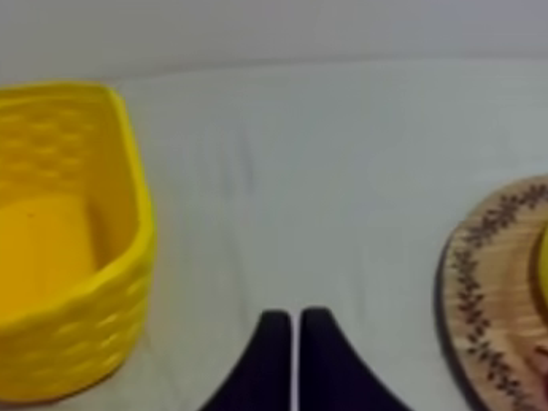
camera to pixel (27, 292) distance pls
Use a full sentence. Answer: Pixel (27, 292) lies at roughly 45.5 centimetres from the camera.
Which is closer to where the photo was taken from, the wooden board at (502, 338) or pixel (0, 213)? Use a full sentence. Answer: Of the wooden board at (502, 338) and pixel (0, 213), nearest the camera position is the wooden board at (502, 338).
Please tell me the depth of pixel (382, 48) as seen from the camera. Use a full sentence. Answer: Pixel (382, 48) lies at roughly 71.3 centimetres from the camera.
Hey, which is nearer the camera, pixel (426, 19) or pixel (507, 297)? Use a full sentence. Answer: From the camera's viewpoint, the closer of pixel (426, 19) and pixel (507, 297) is pixel (507, 297).
the camera and pixel (129, 162) more than 24 centimetres apart? Answer: Yep
Depth estimate for pixel (131, 184), please. Use a full sentence. Answer: From the viewpoint of this photo, pixel (131, 184) is 39.0 centimetres away.
